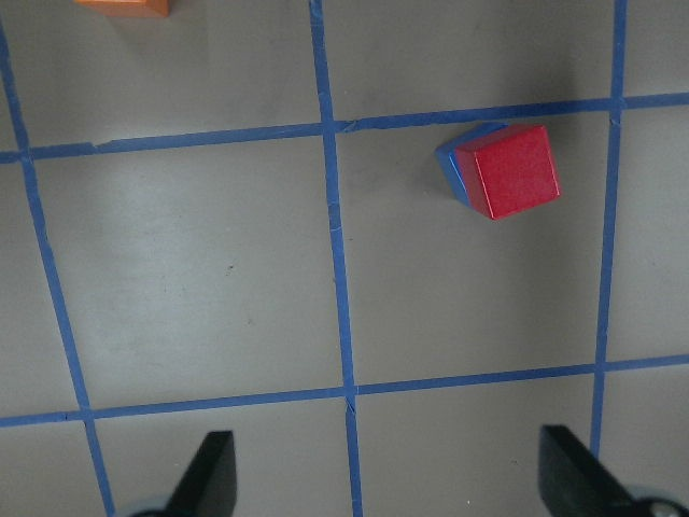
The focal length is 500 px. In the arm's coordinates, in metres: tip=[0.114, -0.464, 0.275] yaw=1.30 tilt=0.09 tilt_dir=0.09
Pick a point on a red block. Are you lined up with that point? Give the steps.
Red block: at (508, 164)
Going straight down, the gripper lands at: (350, 261)
Offset right in the image ~ 0.098 m
Offset up in the image ~ 0.082 m
Image right, in the arm's axes = (cos(yaw), sin(yaw)) = (cos(1.30), sin(1.30)) = (0.267, 0.964)
Image up, in the arm's axes = (-sin(yaw), cos(yaw)) = (-0.964, 0.267)
Move = offset right * image right + offset up * image up = 0.098 * (0.267, 0.964) + 0.082 * (-0.964, 0.267) = (-0.053, 0.116) m
Goal = tip + move = (0.114, -0.464) + (-0.053, 0.116) = (0.061, -0.348) m
Length of the move = sqrt((-0.053)**2 + 0.116**2) = 0.128 m
Lined up (within 0.02 m)? 0.128 >= 0.02, so no
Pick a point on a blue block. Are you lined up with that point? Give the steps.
Blue block: at (446, 151)
Going straight down, the gripper lands at: (350, 261)
Offset right in the image ~ 0.073 m
Offset up in the image ~ 0.091 m
Image right, in the arm's axes = (cos(yaw), sin(yaw)) = (cos(1.30), sin(1.30)) = (0.267, 0.964)
Image up, in the arm's axes = (-sin(yaw), cos(yaw)) = (-0.964, 0.267)
Move = offset right * image right + offset up * image up = 0.073 * (0.267, 0.964) + 0.091 * (-0.964, 0.267) = (-0.068, 0.095) m
Goal = tip + move = (0.114, -0.464) + (-0.068, 0.095) = (0.046, -0.369) m
Length of the move = sqrt((-0.068)**2 + 0.095**2) = 0.117 m
Lined up (within 0.02 m)? 0.117 >= 0.02, so no
